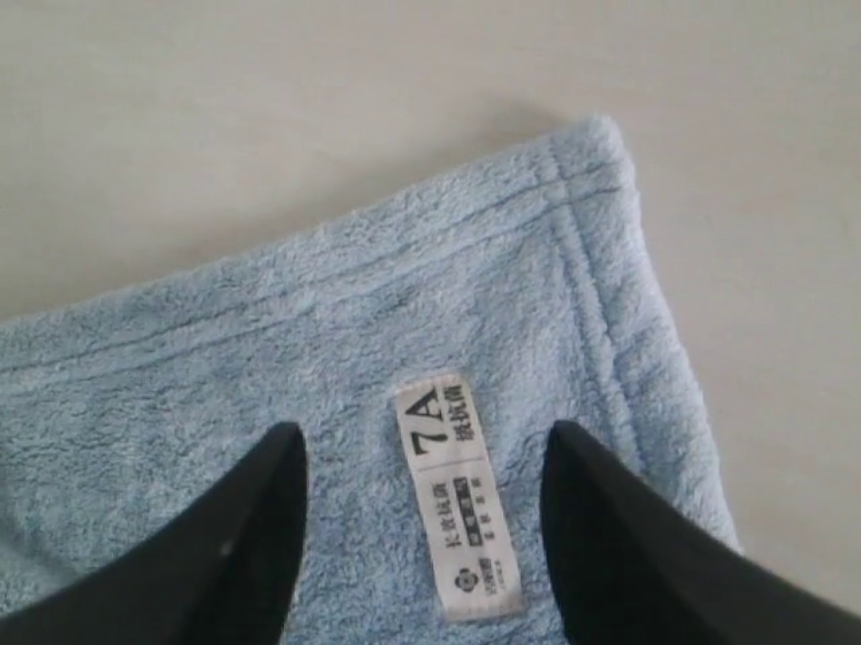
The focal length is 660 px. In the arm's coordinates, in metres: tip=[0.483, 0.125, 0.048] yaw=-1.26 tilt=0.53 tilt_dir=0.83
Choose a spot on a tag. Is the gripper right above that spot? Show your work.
Tag: at (460, 491)
Where the gripper would land: (470, 444)
Offset right in the image ≈ -0.002 m
Offset up in the image ≈ -0.011 m
Image right, in the arm's axes = (cos(yaw), sin(yaw)) = (cos(-1.26), sin(-1.26)) = (0.306, -0.952)
Image up, in the arm's axes = (-sin(yaw), cos(yaw)) = (0.952, 0.306)
Move = offset right · image right + offset up · image up = -0.002 · (0.306, -0.952) + (-0.011) · (0.952, 0.306) = (-0.011, -0.001) m
New position = tip + move = (0.483, 0.125) + (-0.011, -0.001) = (0.472, 0.124) m
Distance to move = √((-0.011)² + (-0.001)²) = 0.011 m
Lined up (within 0.02 m)? 0.011 < 0.02, so yes
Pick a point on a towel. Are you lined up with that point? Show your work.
Towel: at (271, 350)
Where the gripper would land: (470, 444)
Offset right in the image ≈ -0.054 m
Offset up in the image ≈ 0.022 m
Image right, in the arm's axes = (cos(yaw), sin(yaw)) = (cos(-1.26), sin(-1.26)) = (0.306, -0.952)
Image up, in the arm's axes = (-sin(yaw), cos(yaw)) = (0.952, 0.306)
Move = offset right · image right + offset up · image up = -0.054 · (0.306, -0.952) + 0.022 · (0.952, 0.306) = (0.004, 0.058) m
New position = tip + move = (0.483, 0.125) + (0.004, 0.058) = (0.487, 0.183) m
Distance to move = √(0.004² + 0.058²) = 0.058 m
Lined up (within 0.02 m)? 0.058 ≥ 0.02, so no
